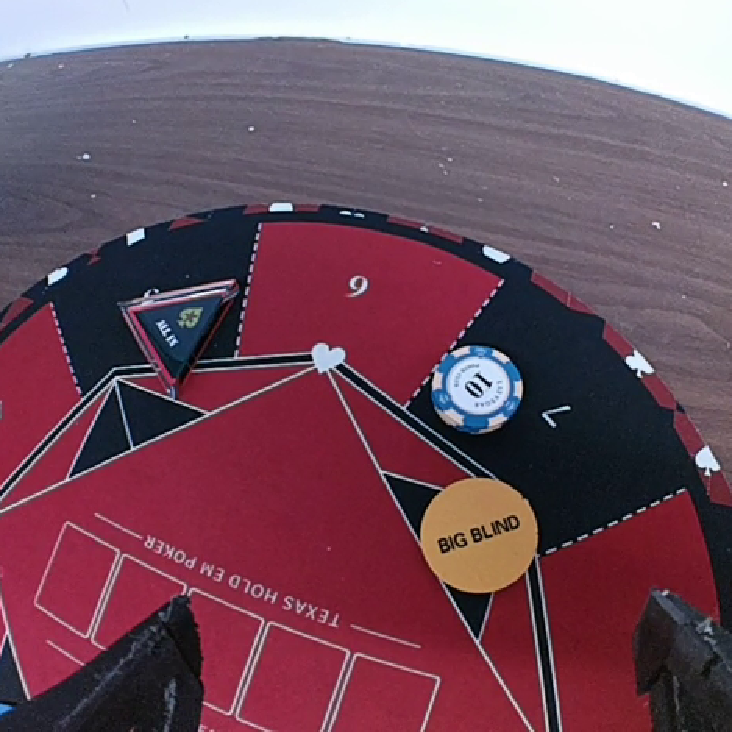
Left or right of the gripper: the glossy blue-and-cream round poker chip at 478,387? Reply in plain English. In the photo, the glossy blue-and-cream round poker chip at 478,387 is found to the right of the gripper.
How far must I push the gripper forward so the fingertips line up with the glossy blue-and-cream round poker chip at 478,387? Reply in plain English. The remaining forward travel before the fingers are even with the glossy blue-and-cream round poker chip at 478,387 is 5.7 inches.
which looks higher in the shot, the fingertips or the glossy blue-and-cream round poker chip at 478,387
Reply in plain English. In the shot, the glossy blue-and-cream round poker chip at 478,387 appears higher than the fingertips.
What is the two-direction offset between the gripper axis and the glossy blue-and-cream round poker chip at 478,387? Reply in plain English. The alignment correction needed for the glossy blue-and-cream round poker chip at 478,387 in gripper coordinates is 1.0 inches right and 0.8 inches down.
